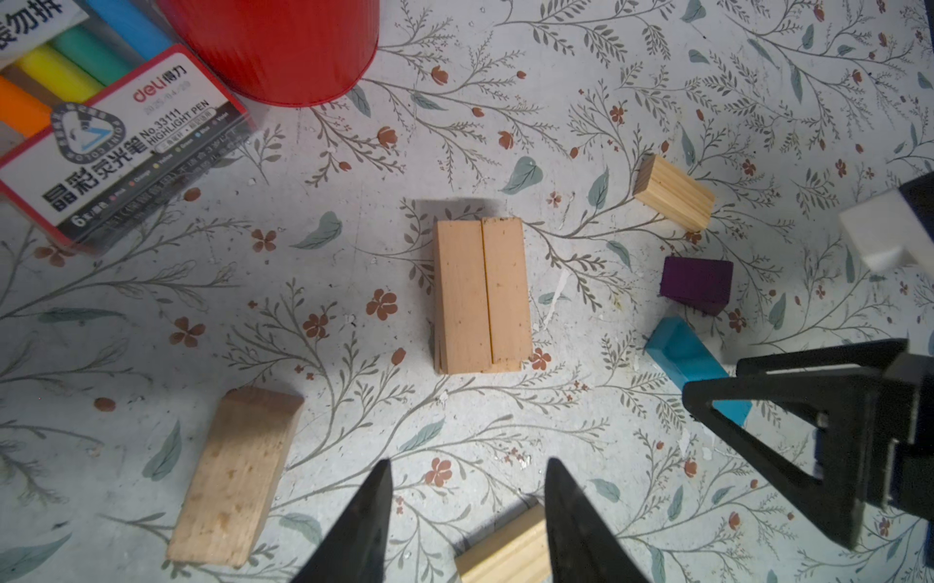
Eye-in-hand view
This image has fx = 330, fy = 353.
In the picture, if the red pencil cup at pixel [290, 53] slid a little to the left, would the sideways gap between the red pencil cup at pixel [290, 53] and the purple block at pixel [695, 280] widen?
yes
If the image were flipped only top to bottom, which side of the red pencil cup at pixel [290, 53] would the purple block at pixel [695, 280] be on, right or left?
right
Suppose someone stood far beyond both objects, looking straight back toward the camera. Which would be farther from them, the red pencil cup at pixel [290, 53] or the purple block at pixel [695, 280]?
the red pencil cup
